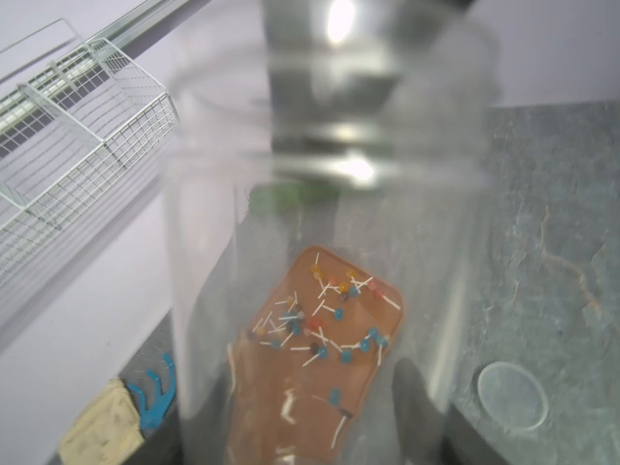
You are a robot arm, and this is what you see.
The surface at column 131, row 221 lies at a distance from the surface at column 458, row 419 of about 599mm.
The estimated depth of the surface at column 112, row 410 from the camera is 451mm.
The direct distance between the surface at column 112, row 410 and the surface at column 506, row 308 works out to 624mm.
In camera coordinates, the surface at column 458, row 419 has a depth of 68mm.
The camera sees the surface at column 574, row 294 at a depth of 290mm.
